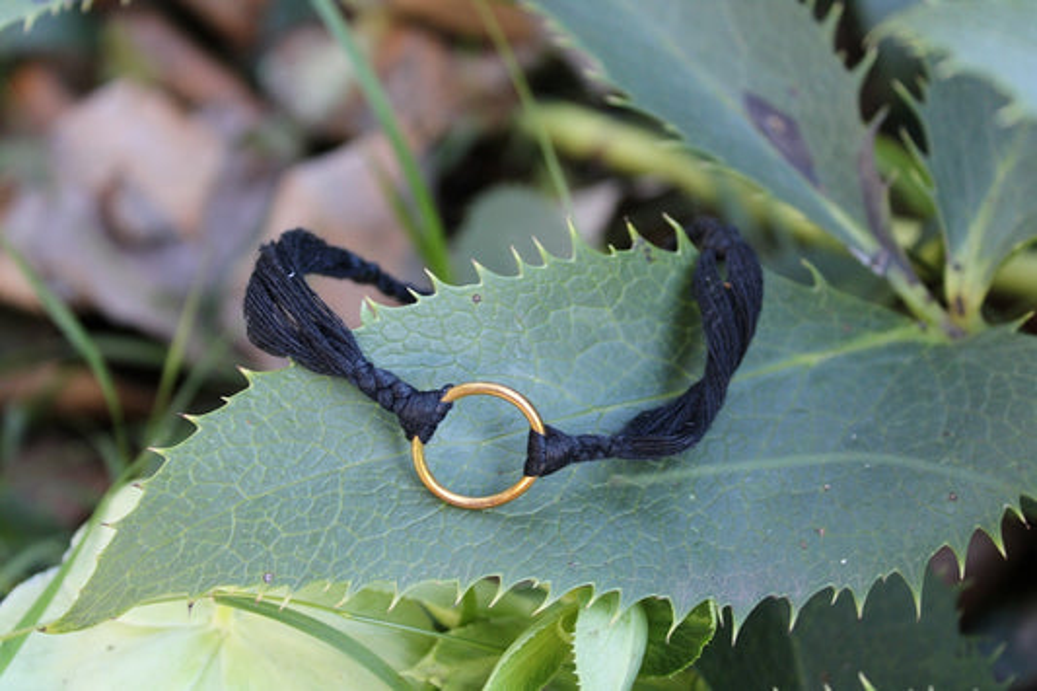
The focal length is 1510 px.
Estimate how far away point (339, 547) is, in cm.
18.1
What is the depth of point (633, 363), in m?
0.200
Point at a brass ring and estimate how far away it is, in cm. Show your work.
Pixel: (489, 497)
Endpoints: (452, 505), (508, 388)
Apparent size = √((508 - 452)² + (505 - 388)²) = 130 px
Real size ≈ 1.6 cm
Depth = focal length · real size / apparent size = 1510 · 1.6 / 130 = 18.6 cm
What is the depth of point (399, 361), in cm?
19.3
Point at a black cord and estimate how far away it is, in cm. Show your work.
Pixel: (421, 413)
Endpoints: (246, 320), (740, 363)
Apparent size = √((740 - 246)² + (363 - 320)²) = 496 px
Real size ≈ 6.4 cm
Depth = focal length · real size / apparent size = 1510 · 6.4 / 496 = 19.5 cm
